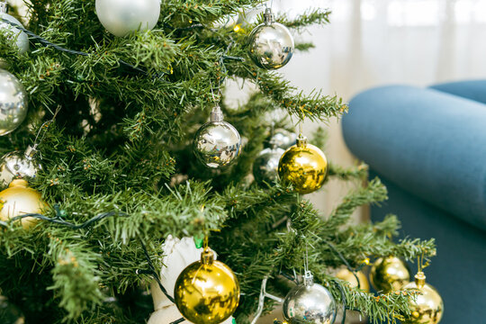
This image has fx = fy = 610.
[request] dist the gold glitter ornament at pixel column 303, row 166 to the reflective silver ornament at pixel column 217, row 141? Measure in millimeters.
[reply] about 127 mm
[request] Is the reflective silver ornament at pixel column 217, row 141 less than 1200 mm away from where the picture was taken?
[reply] yes
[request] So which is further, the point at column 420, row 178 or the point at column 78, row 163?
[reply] the point at column 420, row 178
